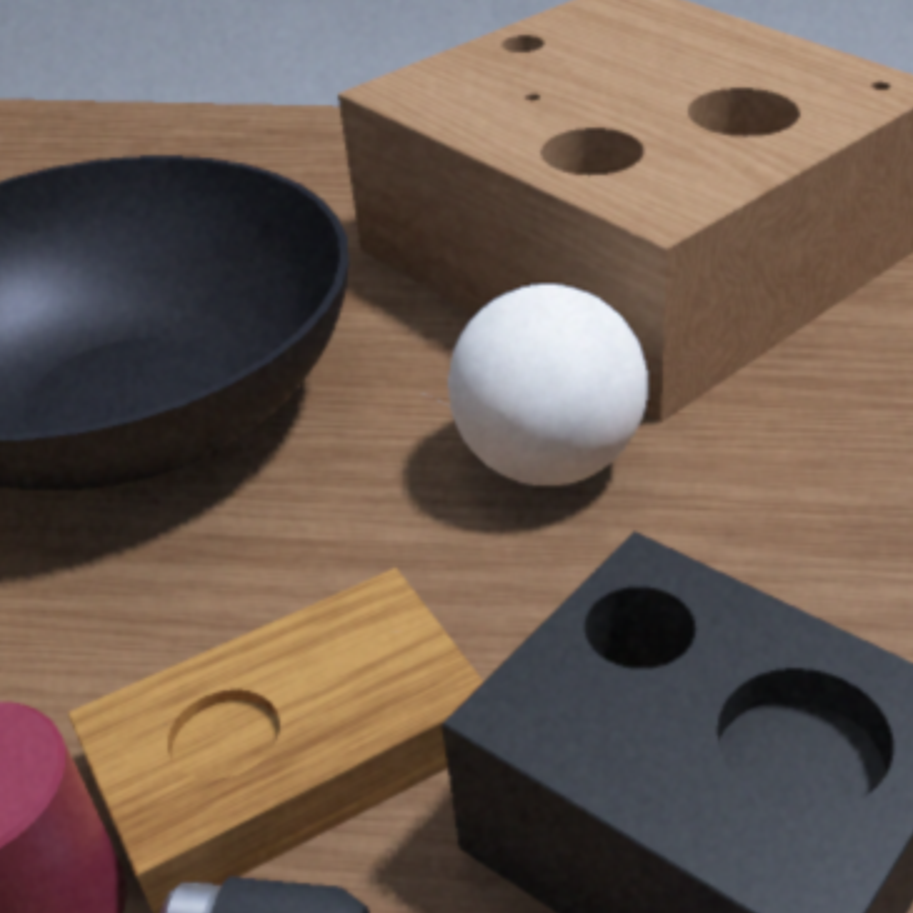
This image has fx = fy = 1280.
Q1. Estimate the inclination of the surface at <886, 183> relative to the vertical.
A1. Approximately 0 deg

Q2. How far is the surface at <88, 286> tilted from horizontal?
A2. Approximately 39 deg

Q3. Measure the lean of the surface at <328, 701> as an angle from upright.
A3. Approximately 90 deg

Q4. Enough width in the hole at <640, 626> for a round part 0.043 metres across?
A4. Nope

